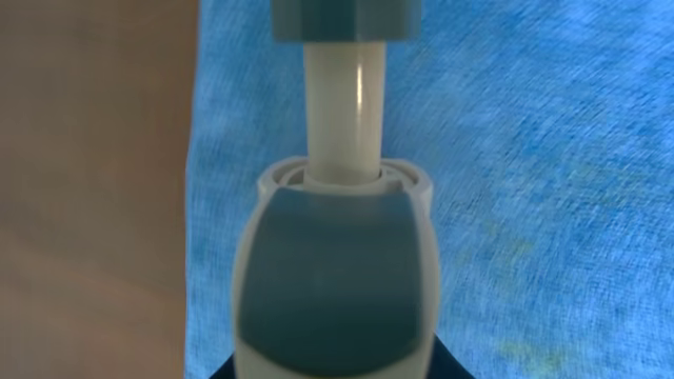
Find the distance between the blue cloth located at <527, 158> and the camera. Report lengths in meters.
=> around 0.164 meters
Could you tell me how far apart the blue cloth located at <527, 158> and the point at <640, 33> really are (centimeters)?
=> around 6.5 centimeters
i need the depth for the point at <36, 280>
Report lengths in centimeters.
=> around 26.3 centimeters
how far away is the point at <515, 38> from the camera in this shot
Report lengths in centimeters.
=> around 15.1 centimeters
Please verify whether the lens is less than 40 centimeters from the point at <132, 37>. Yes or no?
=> yes
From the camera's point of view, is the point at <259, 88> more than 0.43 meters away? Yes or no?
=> no
